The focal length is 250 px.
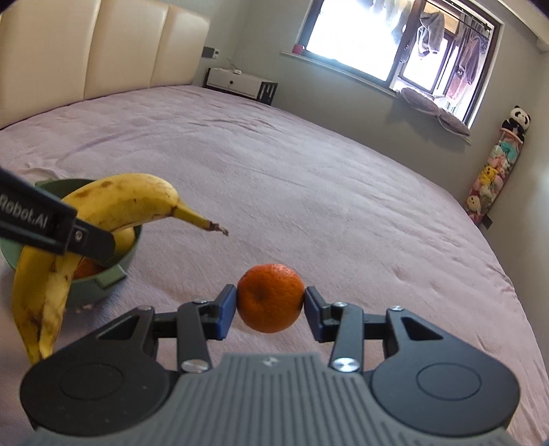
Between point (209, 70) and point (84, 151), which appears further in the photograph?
point (209, 70)

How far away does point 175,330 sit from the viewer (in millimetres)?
86

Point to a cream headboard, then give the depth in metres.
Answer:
[86,58], 0.670 metres

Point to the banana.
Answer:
(113, 206)

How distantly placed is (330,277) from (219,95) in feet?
4.634

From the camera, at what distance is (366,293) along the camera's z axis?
1.303ft

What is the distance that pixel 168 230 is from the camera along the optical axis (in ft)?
1.261

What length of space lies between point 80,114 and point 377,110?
6.816ft

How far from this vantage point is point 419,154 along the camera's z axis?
1914 mm

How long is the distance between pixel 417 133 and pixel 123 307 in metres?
2.326

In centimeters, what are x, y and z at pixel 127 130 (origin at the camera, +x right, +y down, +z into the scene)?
(-43.1, -30.4, 64.7)

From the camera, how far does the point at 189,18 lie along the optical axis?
106.8 cm

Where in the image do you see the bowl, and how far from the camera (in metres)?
(129, 256), 0.243 metres

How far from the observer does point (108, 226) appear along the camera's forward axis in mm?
137

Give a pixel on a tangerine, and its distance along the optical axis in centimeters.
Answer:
(270, 297), 12.8 centimeters

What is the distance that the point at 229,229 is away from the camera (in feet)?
1.420

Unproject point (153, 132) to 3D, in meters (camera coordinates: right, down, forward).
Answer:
(-0.356, -0.301, 0.683)

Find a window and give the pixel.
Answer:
[395, 41]

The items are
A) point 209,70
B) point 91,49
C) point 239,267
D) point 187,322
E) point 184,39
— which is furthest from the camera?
point 209,70

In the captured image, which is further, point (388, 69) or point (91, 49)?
point (388, 69)

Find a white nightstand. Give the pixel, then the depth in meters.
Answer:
[240,84], 1.724 meters

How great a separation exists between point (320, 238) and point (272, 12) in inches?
90.37

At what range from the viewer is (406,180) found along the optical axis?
107.6 cm
